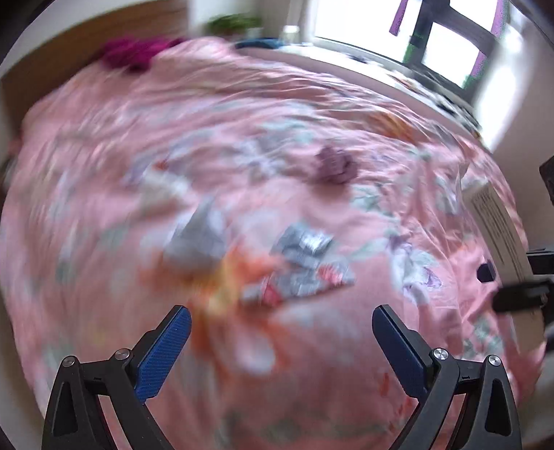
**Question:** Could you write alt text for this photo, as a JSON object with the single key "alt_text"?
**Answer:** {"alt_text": "Two black and blue gripper fingers over a pink patterned bed scattered with crumpled wrappers"}

**Question:** Let me check the distance from pixel x=457, y=285 to the crumpled purple paper ball near x=334, y=166. (Unit: inches)
**Answer:** 9.0 inches

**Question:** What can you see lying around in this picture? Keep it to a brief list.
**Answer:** Pink bedding, crumpled wrappers, a purple crumpled ball, gripper fingers

**Question:** What is the depth value of the pink floral bed cover near x=242, y=110? (Unit: inches)
**Answer:** 18.1 inches

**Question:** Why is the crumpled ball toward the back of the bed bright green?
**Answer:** It isn't green; it's purple.

**Question:** Work out whether the crumpled silver wrapper near x=304, y=244 or the crumpled purple paper ball near x=334, y=166 is the more distant one.
**Answer:** the crumpled purple paper ball

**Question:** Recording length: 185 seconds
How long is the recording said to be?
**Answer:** The recording is 185 seconds long.

